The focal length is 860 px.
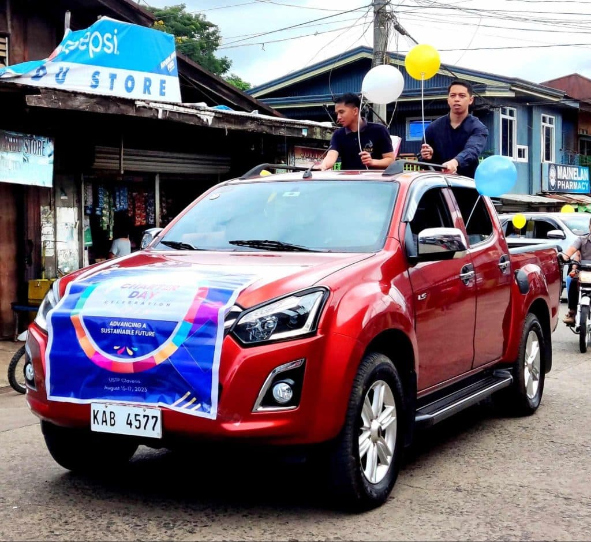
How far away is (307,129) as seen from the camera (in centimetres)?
1452

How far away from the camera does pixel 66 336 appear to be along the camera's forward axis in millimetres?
4250

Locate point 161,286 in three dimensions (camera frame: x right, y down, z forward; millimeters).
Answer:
(-663, 77, 4234)

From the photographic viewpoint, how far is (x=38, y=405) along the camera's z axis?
4.38m

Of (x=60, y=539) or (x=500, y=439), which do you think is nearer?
(x=60, y=539)

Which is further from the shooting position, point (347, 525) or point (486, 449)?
point (486, 449)

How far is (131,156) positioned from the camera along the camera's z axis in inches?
527

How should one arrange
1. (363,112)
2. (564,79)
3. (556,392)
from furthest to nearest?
1. (564,79)
2. (363,112)
3. (556,392)

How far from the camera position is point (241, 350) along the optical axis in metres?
3.89

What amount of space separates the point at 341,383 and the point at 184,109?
28.1 feet

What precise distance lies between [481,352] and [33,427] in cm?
346

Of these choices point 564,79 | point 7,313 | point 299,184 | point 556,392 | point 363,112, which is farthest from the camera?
point 564,79

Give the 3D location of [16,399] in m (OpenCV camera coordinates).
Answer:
(-2.78, 1.28, 8.53)

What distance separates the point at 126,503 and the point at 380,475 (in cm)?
133

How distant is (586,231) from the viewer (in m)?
17.8

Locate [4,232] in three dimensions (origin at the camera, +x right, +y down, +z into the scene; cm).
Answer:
(-393, -52, 1159)

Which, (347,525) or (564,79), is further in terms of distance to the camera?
(564,79)

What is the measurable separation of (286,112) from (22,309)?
70.2 feet

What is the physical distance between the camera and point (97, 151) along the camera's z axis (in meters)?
12.6

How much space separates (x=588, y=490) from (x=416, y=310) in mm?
1399

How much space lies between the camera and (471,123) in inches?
301

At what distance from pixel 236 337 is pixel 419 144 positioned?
85.6ft

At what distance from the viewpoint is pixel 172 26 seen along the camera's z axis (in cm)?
4147
